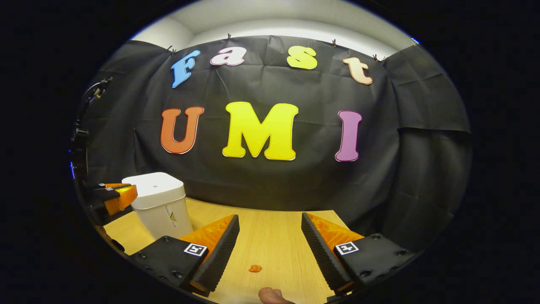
Can you tell me whether the point at [328, 142] or the counter seen at [270, 241] is closer to the camera?
a: the point at [328, 142]
b: the counter seen at [270, 241]
b
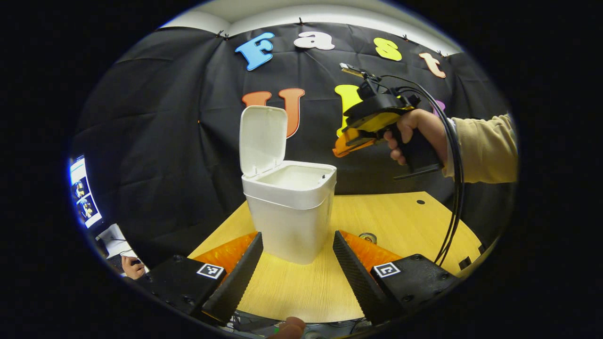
Can you tell me whether the point at [332, 180] or the white garbage bin seen at [289, 212] is closer to the camera?
a: the point at [332, 180]
b: the white garbage bin seen at [289, 212]
b
